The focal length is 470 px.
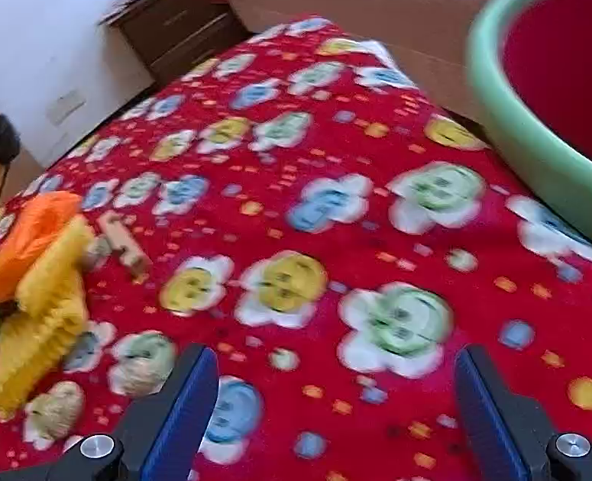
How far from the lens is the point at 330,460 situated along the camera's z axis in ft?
0.440

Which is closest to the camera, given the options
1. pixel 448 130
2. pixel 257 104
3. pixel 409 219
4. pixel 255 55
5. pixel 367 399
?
pixel 367 399

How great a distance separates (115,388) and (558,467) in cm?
18.7

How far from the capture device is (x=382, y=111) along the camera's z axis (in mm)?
236

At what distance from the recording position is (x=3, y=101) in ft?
5.574

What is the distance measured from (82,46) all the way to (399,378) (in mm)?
2072

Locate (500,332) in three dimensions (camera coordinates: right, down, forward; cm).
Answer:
(6.3, 2.9, 13.4)

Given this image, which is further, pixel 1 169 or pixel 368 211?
pixel 1 169

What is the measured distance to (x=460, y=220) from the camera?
0.539ft

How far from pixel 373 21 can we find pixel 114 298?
2.778 feet

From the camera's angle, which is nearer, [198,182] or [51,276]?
[51,276]

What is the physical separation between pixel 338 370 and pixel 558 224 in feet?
0.302

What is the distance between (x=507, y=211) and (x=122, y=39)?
6.727 feet

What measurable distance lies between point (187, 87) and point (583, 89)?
333 millimetres

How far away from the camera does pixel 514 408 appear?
0.270 ft

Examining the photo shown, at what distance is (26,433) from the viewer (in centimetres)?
20.9

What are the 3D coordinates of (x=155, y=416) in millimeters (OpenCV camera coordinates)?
(-29, 35, 88)

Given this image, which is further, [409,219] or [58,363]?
[58,363]

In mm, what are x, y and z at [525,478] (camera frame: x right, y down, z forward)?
(38, 41, 66)

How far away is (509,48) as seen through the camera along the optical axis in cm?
21.2

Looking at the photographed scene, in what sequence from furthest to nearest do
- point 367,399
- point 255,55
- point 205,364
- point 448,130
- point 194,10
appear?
point 194,10 → point 255,55 → point 448,130 → point 367,399 → point 205,364

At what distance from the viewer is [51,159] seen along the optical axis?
1927 millimetres

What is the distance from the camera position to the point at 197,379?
0.105m
